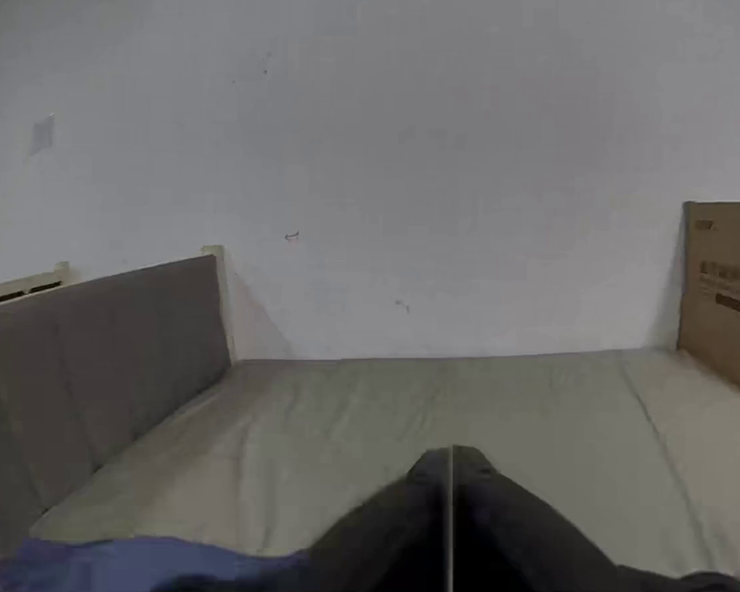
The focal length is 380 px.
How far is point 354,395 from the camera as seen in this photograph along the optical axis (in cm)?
92.0

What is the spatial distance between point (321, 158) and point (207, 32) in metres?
0.703

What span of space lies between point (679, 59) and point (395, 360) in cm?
138.2

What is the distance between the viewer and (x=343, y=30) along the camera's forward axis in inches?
39.33

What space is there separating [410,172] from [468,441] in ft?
2.447

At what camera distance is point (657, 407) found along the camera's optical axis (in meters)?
0.643

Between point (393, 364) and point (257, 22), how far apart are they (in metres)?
1.216

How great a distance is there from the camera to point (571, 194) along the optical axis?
96.4cm

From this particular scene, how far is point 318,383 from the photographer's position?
101.2 cm

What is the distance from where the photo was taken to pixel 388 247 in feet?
3.626

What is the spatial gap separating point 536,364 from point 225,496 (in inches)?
33.42

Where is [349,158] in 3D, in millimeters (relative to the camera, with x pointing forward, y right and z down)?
(1077, -71, -403)

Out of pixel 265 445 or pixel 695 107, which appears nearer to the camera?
pixel 265 445

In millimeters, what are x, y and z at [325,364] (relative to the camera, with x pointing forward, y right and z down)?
(1155, -140, 207)

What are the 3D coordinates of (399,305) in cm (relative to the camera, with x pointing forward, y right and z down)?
(113.3, 8.7, 2.9)

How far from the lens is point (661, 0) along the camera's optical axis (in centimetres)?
73.8

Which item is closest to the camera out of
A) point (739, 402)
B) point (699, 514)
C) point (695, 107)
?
point (699, 514)

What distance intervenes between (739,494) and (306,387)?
0.975 metres

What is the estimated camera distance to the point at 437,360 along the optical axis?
3.583 feet

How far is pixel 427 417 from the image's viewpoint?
2.543 feet

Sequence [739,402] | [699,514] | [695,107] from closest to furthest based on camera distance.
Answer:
[699,514] < [739,402] < [695,107]

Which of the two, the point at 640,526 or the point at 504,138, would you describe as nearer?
the point at 640,526

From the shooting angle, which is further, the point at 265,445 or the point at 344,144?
the point at 344,144
